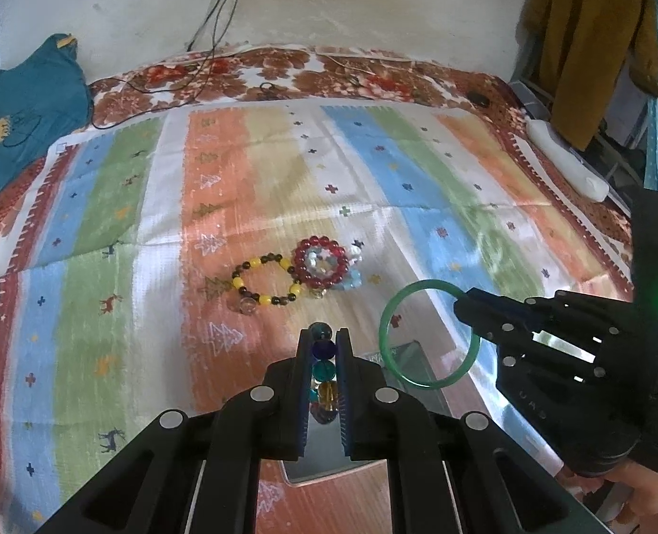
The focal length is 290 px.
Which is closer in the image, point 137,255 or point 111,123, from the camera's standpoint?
point 137,255

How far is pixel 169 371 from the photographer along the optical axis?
0.811 ft

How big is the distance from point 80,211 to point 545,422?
0.591m

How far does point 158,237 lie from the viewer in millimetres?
343

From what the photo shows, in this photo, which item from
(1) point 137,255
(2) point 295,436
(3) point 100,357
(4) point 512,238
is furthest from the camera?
(4) point 512,238

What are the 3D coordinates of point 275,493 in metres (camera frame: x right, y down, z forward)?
(-0.046, 0.200, 0.198)

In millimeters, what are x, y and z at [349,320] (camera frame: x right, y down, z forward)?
(23, 60, 324)

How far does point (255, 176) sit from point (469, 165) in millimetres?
482

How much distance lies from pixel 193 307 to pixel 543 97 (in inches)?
56.01

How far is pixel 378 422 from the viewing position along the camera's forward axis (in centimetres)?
7.0

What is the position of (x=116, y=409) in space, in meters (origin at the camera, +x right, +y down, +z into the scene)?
(-0.211, 0.142, 0.208)

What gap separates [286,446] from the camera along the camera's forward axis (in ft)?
0.203

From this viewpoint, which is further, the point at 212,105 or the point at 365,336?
the point at 212,105

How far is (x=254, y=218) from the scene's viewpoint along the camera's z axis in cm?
38.9

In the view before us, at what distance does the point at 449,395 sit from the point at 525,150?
836 millimetres

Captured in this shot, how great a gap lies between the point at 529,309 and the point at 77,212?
591 mm

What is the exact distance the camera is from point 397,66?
2.685ft

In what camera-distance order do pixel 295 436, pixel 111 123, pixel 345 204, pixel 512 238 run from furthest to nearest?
pixel 111 123 > pixel 512 238 > pixel 345 204 > pixel 295 436

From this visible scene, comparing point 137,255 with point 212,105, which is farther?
point 212,105

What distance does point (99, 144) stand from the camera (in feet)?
1.519

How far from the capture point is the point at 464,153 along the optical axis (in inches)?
24.70

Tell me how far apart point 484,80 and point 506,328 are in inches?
46.40

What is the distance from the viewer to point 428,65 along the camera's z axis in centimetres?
87.9
